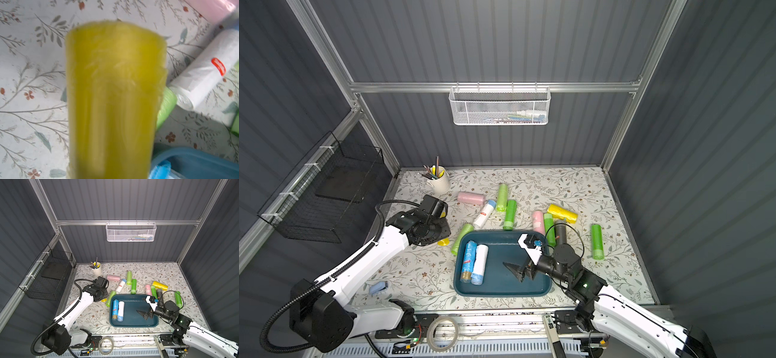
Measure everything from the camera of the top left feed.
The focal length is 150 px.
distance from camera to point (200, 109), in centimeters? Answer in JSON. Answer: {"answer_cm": 26.2}
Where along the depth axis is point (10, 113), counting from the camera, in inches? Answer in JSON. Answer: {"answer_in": 7.4}
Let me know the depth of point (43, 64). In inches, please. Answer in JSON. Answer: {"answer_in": 7.9}
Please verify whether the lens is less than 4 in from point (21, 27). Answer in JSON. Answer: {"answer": false}
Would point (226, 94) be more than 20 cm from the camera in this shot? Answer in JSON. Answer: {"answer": true}
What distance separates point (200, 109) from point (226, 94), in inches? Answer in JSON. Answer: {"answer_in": 2.2}
